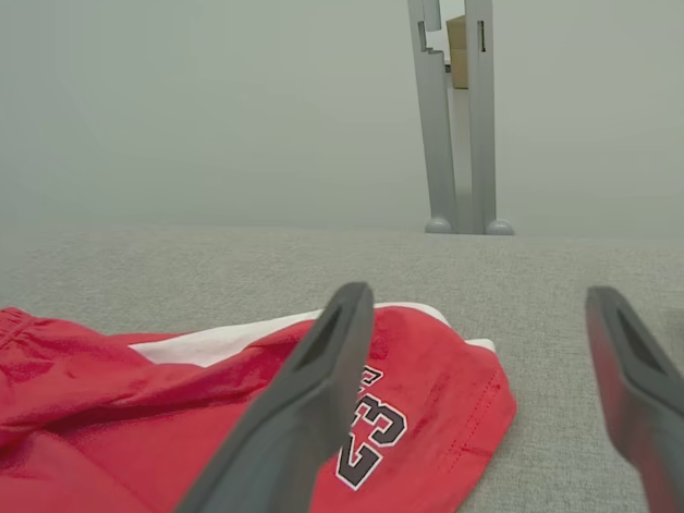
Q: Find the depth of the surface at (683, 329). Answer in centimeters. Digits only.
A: 28.1
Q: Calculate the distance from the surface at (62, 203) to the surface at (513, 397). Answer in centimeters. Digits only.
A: 91.5
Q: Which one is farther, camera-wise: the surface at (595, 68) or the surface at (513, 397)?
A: surface at (595, 68)
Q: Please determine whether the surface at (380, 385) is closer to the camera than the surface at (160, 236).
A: Yes
